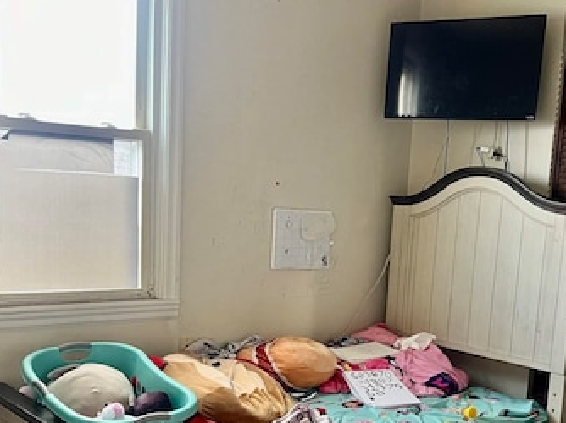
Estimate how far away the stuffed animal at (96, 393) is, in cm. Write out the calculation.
Endpoints: (50, 393), (129, 380)
Physical span ~ 27.8 cm
Apparent span = sqrt((129 - 50)**2 + (393 - 380)**2) = 80 px
Focal length ~ 790 px
Distance from the camera = focal length * physical span / apparent span = 790 * 27.8 / 80 = 274.5 cm
